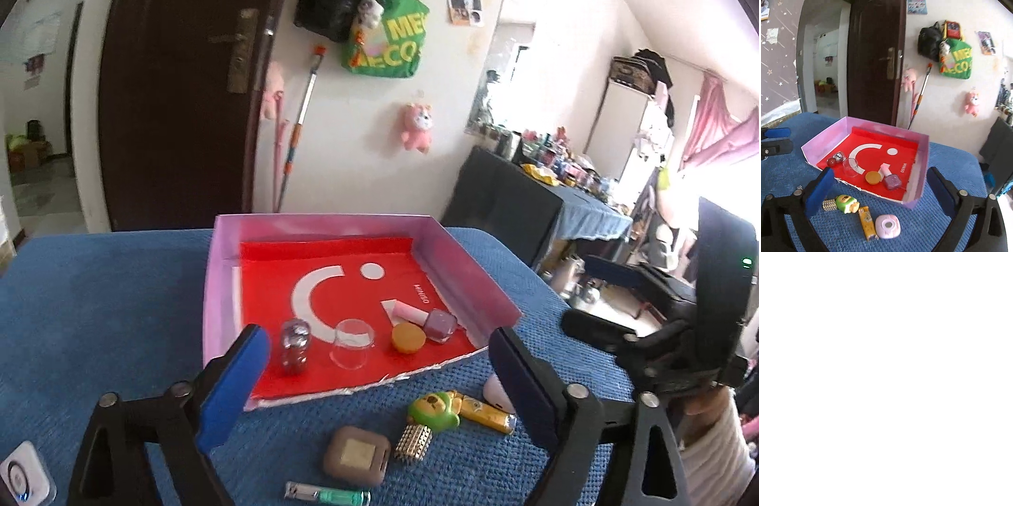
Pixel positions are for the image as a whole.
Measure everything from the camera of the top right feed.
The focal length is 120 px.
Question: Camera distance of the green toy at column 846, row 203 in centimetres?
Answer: 18.3 cm.

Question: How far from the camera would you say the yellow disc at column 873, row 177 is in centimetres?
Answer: 26.9 cm.

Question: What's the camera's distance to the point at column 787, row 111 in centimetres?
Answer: 63.2 cm.

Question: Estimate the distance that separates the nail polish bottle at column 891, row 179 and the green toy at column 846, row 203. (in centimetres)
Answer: 12.2 cm.

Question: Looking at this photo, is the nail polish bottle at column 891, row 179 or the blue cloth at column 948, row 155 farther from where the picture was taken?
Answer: The blue cloth.

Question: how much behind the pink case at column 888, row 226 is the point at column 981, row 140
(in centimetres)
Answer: 96.8 cm.

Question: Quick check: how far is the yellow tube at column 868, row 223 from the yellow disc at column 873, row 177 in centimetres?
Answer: 11.6 cm.

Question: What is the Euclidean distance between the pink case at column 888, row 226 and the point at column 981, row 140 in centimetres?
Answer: 151.7 cm.

